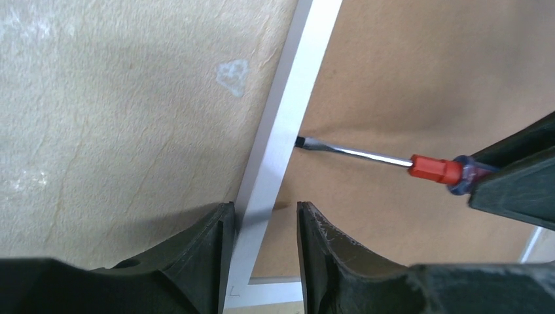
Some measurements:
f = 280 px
**Question:** How far does the screwdriver at [457, 173] sit to either side of the jaws?
**Answer:** For the screwdriver at [457, 173]: 92 mm to the right.

